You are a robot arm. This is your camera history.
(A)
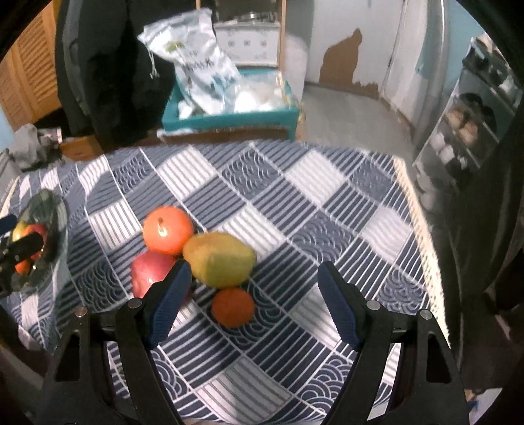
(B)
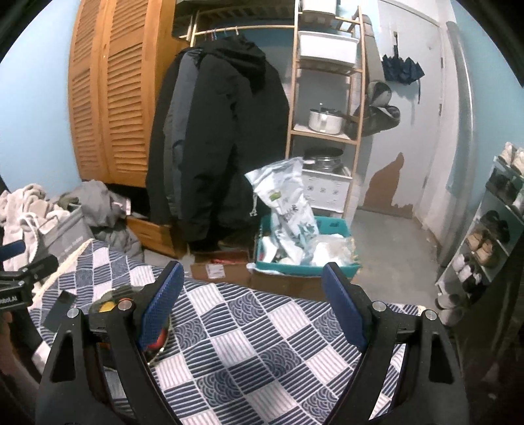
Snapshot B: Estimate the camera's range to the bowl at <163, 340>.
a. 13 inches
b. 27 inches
a.
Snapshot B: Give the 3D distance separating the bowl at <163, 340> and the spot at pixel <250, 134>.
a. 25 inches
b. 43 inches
a.
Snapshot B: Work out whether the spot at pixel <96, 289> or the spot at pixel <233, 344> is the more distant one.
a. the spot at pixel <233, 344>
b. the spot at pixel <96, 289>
b.
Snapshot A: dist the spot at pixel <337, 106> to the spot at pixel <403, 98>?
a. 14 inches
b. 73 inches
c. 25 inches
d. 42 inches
c.
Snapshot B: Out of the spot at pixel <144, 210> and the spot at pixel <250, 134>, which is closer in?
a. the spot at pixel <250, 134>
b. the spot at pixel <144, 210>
a.
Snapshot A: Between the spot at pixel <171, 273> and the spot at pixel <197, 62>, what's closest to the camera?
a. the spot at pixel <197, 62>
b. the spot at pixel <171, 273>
b.
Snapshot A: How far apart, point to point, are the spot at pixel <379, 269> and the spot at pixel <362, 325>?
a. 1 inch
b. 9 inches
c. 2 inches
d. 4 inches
b.
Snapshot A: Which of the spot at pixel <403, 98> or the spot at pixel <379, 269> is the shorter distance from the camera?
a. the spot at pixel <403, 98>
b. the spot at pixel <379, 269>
b.
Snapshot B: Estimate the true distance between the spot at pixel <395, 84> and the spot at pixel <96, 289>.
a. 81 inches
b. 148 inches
a.
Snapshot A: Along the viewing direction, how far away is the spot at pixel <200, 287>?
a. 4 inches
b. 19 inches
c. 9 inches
c.
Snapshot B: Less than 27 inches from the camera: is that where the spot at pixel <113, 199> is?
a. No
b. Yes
a.
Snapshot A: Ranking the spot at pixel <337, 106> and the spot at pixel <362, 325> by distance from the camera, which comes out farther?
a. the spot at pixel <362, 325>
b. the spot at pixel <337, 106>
b.
